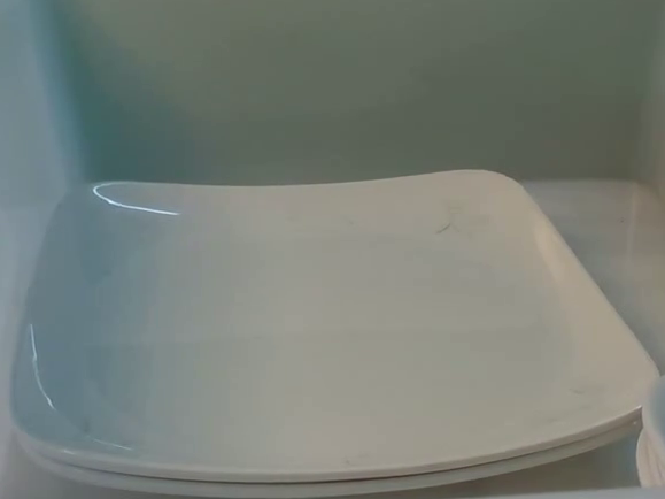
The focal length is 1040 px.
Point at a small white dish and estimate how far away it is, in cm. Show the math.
Position in the image: (335, 331)
Endpoints: (21, 339), (620, 320)
Apparent size = sqrt((620 - 21)^2 + (339 - 320)^2) = 599 px
Real size ≈ 25.1 cm
Depth = focal length * real size / apparent size = 1040 * 25.1 / 599 = 43.6 cm
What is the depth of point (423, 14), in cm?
55.2
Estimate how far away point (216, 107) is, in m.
0.562
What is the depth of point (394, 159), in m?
0.594
